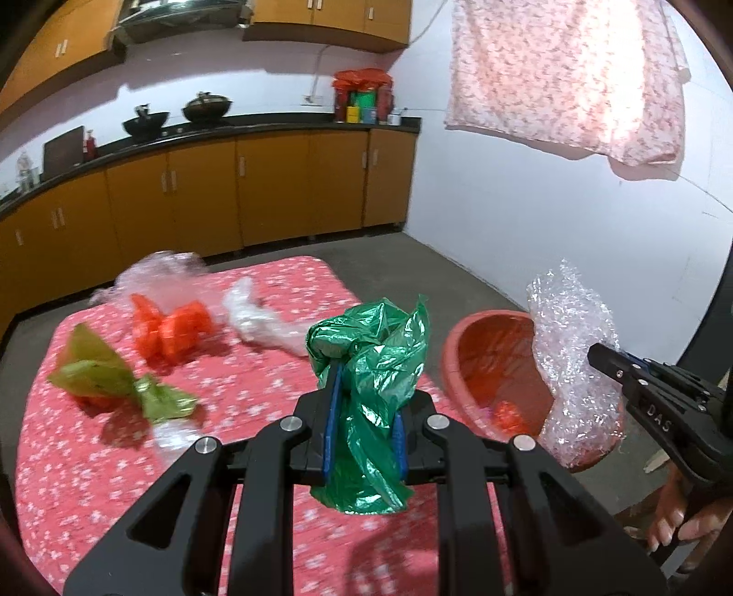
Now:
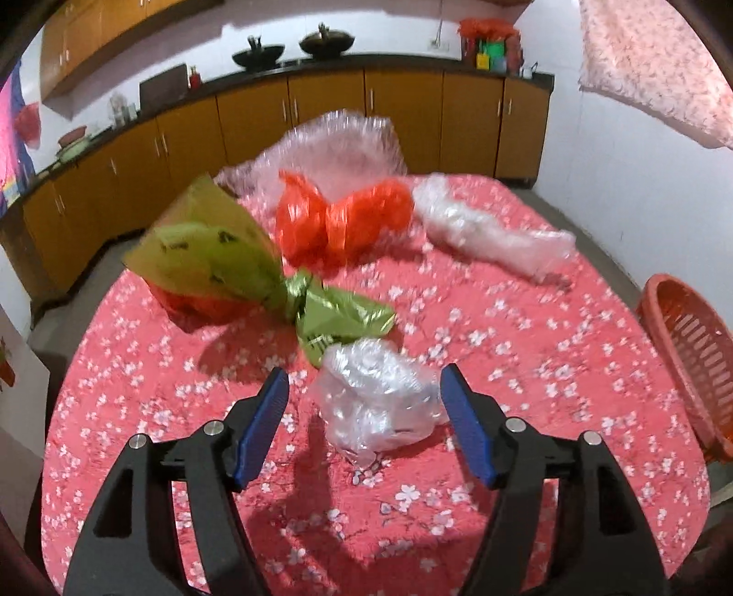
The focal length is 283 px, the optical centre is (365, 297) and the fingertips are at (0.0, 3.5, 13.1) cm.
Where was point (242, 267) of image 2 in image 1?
[110, 378]
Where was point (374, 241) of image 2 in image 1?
[196, 343]
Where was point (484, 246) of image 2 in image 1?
[268, 339]
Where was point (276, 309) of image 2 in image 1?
[134, 401]
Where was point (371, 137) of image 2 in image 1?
[178, 270]
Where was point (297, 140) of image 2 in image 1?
[136, 271]
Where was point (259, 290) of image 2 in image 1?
[124, 390]
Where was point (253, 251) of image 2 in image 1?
[113, 369]
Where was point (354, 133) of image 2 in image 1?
[169, 266]
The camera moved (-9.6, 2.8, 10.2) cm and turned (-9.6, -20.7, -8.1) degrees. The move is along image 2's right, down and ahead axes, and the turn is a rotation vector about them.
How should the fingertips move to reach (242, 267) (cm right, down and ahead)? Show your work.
Same point in image 1: (110, 378)
Lens distortion: too large to triangulate
Depth by eye ≈ 15.8 cm
Right of the camera ≈ -7.4 cm
Down from the camera ≈ -1.8 cm
Offset = (right, down, depth) − fingertips = (-7.4, -1.8, 15.8) − (0.0, 3.5, 13.1) = (-7.4, -5.3, 2.7) cm
Between the fingers? no
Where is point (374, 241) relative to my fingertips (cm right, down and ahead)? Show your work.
Same point in image 1: (196, 343)
Lens distortion: too large to triangulate
Depth by eye ≈ 24.0 cm
Right of the camera = (x − centre x) × depth / focal length = (374 − 365) × 24.0 / 283 = 0.8 cm
Down from the camera = (y − centre y) × depth / focal length = (241 − 297) × 24.0 / 283 = -4.7 cm
Offset = (right, down, depth) − fingertips = (0.8, -4.7, 24.0) − (0.0, 3.5, 13.1) = (0.8, -8.2, 10.9) cm
Between the fingers? no
